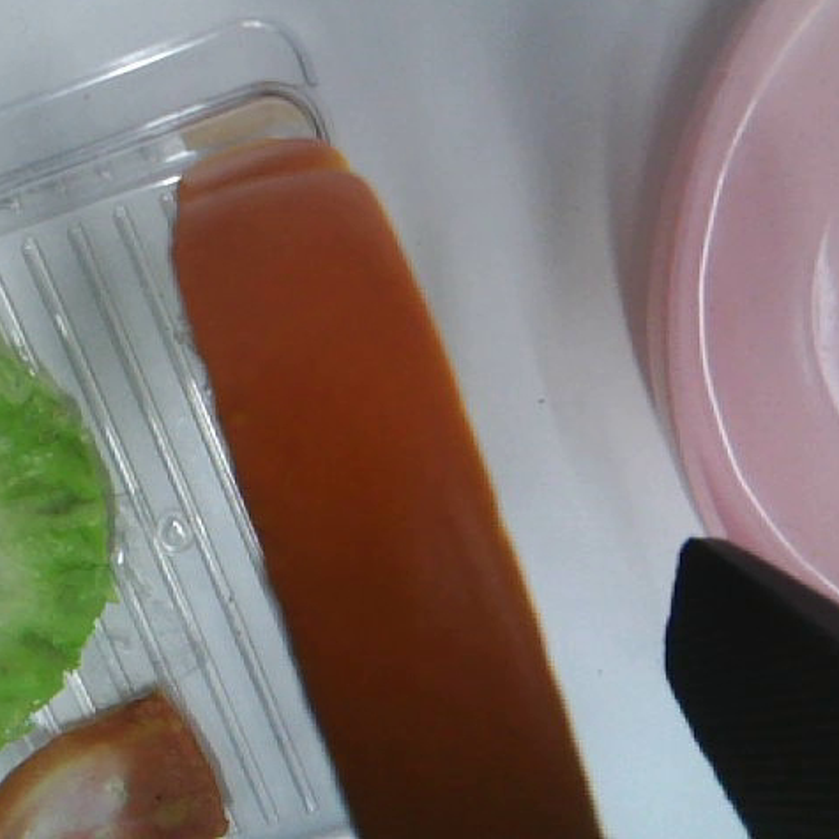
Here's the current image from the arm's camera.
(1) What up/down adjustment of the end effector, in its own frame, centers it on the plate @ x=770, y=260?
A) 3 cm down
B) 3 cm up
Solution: B)
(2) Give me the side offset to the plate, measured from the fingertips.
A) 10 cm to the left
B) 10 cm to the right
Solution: B)
